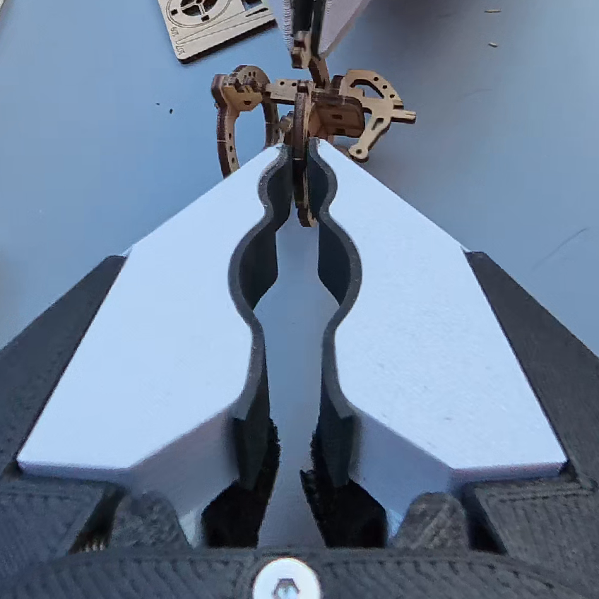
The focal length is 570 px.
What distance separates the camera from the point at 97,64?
235 mm

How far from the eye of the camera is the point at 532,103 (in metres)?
0.18

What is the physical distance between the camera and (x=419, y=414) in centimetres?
7.3

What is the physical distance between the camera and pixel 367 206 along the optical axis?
0.346ft

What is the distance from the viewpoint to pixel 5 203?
22.0 centimetres

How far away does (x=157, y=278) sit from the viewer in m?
0.09

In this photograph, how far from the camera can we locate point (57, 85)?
23.6 centimetres

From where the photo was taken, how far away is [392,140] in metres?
0.19

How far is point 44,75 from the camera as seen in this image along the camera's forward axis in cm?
24.1

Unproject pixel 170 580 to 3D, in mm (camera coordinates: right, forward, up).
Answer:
(-12, 57, -24)
